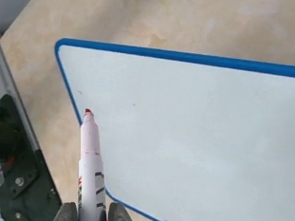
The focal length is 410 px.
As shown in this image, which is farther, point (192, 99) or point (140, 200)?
point (140, 200)

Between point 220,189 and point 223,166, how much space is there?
2.8cm

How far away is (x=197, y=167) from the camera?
356 mm

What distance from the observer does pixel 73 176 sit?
0.584 m

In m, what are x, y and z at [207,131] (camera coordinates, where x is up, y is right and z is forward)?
(-0.017, 0.045, 0.324)

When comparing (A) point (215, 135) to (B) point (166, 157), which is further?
(B) point (166, 157)

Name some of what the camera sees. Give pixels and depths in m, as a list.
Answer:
- white marker pen (90,171): 0.150 m

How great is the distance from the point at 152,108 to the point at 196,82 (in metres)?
0.064

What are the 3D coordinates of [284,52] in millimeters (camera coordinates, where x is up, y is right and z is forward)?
(60, 145, 462)

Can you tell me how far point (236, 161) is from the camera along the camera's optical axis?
1.045ft

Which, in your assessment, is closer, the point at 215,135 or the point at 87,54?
the point at 215,135

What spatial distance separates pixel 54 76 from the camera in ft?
2.241

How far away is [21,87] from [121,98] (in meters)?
0.408

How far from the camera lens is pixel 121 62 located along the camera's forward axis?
0.347m

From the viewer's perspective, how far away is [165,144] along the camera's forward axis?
0.369 m

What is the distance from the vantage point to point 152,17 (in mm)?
594

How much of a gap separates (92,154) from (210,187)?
220 millimetres

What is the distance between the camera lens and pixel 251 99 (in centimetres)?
27.8
